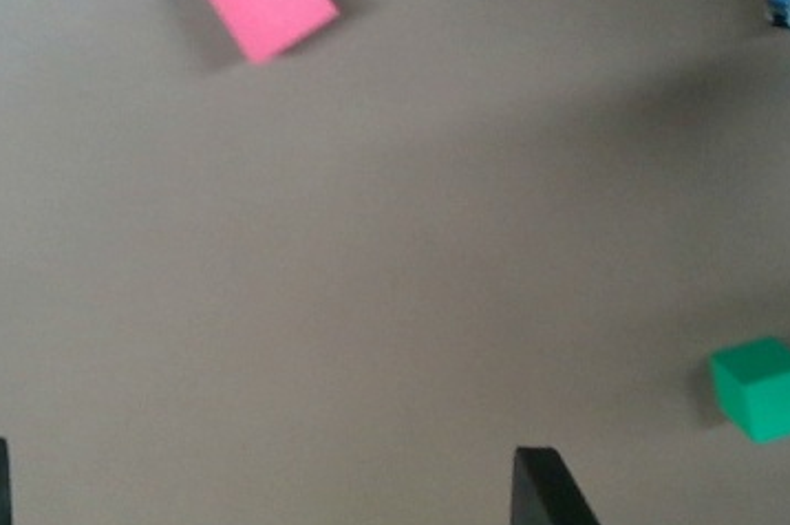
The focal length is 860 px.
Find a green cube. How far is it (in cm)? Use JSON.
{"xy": [766, 393], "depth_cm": 59.9}
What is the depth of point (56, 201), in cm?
59.2
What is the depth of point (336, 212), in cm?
60.3
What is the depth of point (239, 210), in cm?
60.0
